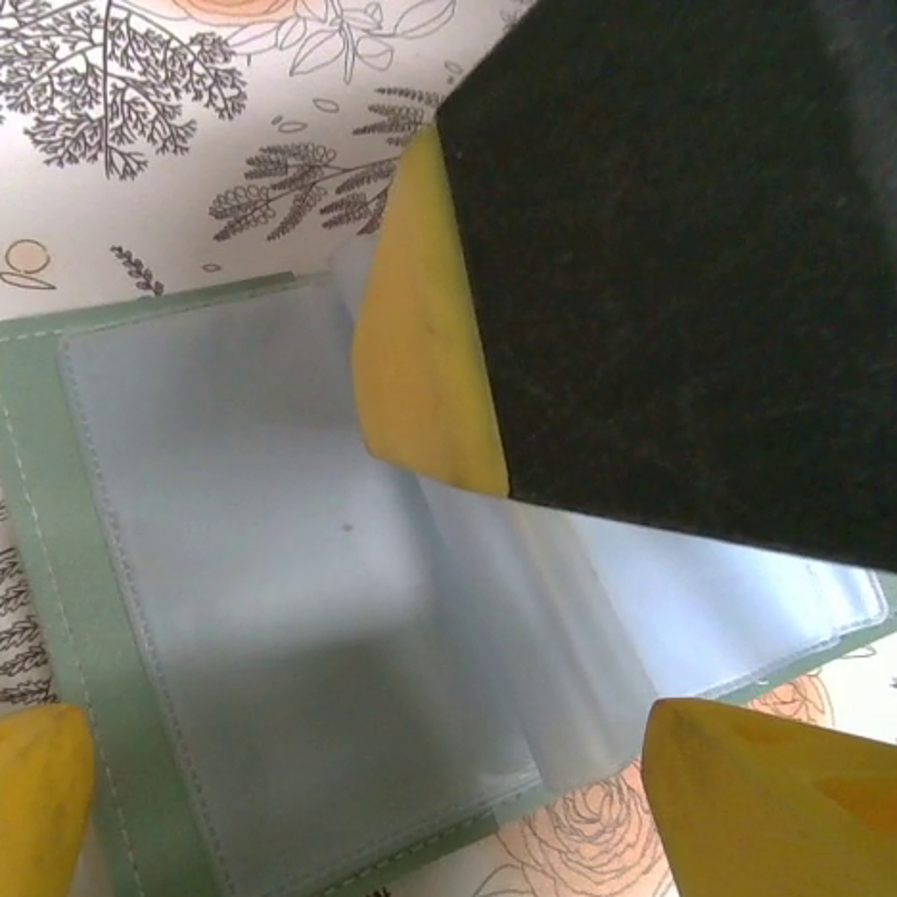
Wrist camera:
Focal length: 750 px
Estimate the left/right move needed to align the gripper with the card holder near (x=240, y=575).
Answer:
2.2 centimetres to the left.
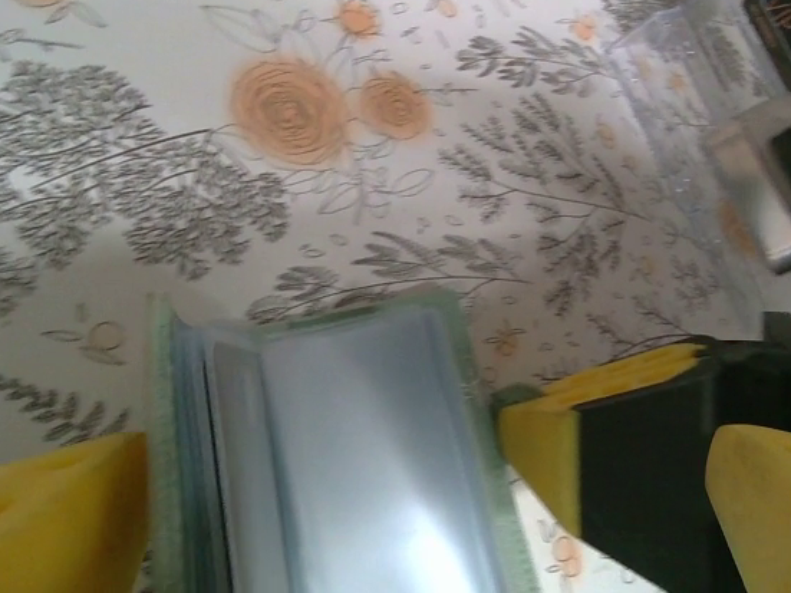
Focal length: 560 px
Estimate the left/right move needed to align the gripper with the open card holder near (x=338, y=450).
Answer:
2.6 centimetres to the left.
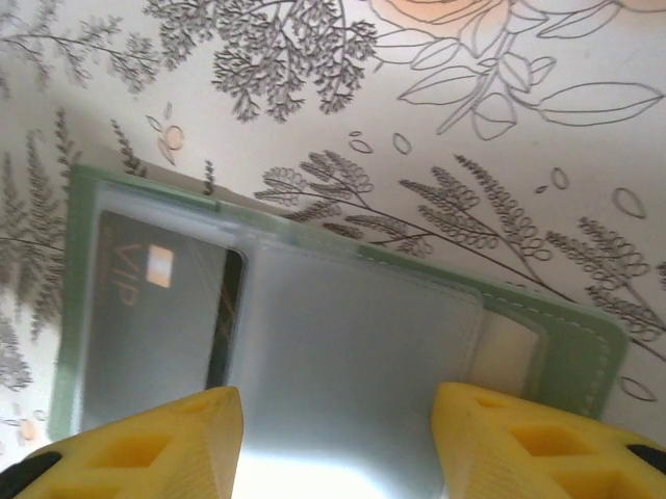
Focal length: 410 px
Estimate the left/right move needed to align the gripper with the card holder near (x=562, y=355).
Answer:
4.5 centimetres to the right.
